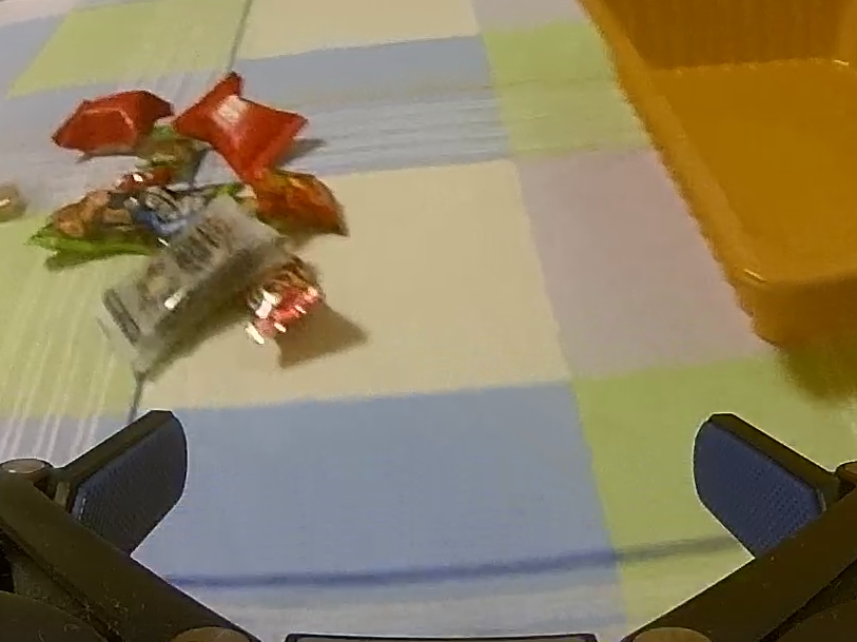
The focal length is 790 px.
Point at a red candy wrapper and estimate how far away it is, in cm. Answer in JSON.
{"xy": [251, 136], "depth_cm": 40.9}
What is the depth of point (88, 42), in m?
0.57
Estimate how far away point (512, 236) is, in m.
0.35
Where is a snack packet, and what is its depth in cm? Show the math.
Position in the image: (228, 250)
Opposite edges: (117, 342), (258, 220)
Size in the image = sqrt((258 - 117)^2 + (342 - 220)^2) = 186 px
Actual size ≈ 7.9 cm
Depth = focal length * actual size / size in the image = 790 * 7.9 / 186 = 33.6 cm
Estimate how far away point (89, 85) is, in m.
0.52
